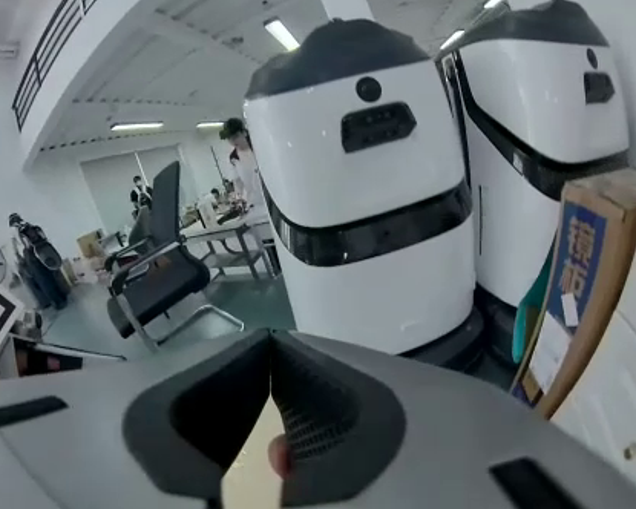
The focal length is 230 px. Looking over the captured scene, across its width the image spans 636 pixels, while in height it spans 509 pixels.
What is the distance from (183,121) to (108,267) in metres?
5.116

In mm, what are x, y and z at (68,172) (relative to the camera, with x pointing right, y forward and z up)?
(-4806, 2697, 1455)

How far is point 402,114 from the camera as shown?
1.399ft

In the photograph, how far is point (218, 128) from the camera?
551.4cm

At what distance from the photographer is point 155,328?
4.851 feet

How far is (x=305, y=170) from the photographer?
1.548 ft

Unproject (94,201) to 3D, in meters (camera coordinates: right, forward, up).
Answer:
(-4.551, 3.295, 0.956)

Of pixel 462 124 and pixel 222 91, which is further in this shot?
pixel 222 91

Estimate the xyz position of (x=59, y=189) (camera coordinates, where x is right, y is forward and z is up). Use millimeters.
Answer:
(-4815, 2565, 1065)

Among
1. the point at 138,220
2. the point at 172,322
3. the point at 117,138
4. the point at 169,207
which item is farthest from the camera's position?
the point at 117,138

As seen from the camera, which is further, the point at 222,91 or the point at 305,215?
the point at 222,91

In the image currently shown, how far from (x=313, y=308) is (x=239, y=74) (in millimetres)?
4537

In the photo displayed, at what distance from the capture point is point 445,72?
63.0cm

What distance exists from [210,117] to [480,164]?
6.331 m

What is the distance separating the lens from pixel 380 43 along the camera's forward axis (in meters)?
0.373

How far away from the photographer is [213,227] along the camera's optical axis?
1.673 metres

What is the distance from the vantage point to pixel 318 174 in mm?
471

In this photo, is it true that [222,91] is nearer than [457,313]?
No

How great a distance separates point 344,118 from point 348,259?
0.304m

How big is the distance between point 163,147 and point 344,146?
630.1 centimetres

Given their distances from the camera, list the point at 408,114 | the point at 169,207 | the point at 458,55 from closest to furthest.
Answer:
the point at 408,114
the point at 458,55
the point at 169,207

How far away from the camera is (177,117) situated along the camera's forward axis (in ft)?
12.909

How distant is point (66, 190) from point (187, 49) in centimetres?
362.4
